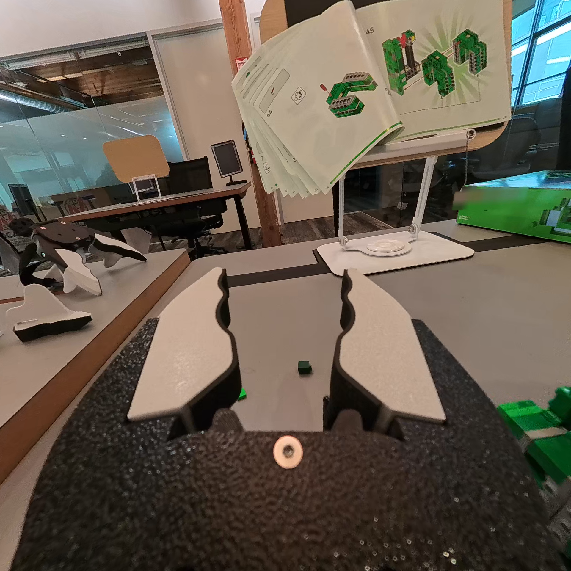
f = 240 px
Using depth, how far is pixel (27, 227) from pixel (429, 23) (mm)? about 644 mm
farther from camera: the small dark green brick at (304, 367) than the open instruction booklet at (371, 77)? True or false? false
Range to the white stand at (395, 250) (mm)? about 408 mm
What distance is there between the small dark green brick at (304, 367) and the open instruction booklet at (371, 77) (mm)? about 332 mm
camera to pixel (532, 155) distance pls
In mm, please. about 2631 mm
